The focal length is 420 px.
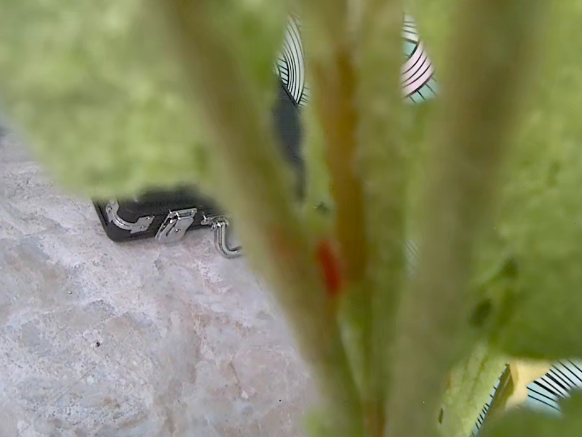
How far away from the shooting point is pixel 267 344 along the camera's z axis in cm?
46.1

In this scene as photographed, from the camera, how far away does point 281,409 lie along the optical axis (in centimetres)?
42.7

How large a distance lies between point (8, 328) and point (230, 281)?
18.8 cm

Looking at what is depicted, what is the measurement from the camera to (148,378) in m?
0.38

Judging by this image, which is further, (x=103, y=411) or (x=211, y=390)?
(x=211, y=390)

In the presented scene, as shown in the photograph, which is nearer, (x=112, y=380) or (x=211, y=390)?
(x=112, y=380)

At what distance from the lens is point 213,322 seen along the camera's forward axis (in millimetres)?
444

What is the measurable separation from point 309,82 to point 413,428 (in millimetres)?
78

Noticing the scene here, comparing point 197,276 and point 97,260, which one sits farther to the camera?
point 197,276

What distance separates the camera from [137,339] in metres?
0.40

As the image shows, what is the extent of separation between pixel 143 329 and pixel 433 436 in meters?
0.36

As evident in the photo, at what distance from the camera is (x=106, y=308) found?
1.305 ft

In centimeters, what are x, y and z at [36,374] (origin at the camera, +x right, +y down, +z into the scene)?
(-17.5, 10.2, 34.6)

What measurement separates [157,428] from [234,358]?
0.09 metres

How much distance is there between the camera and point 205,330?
1.426 ft

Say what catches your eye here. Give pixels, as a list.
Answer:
- stems (333, 113)

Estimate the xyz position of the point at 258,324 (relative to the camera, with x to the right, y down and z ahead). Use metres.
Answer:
(-0.029, 0.105, 0.470)

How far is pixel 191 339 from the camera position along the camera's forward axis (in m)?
0.42
